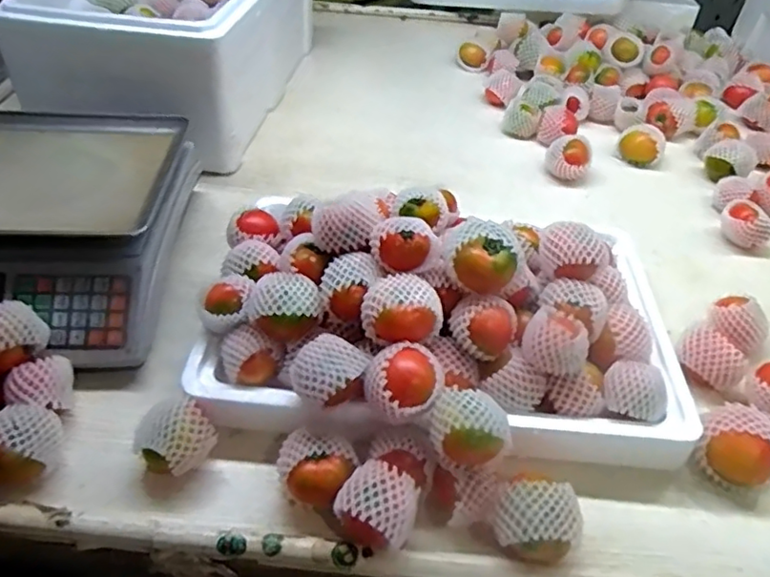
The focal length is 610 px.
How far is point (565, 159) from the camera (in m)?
0.915
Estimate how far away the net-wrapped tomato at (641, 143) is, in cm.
98.5
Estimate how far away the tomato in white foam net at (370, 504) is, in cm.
48.2
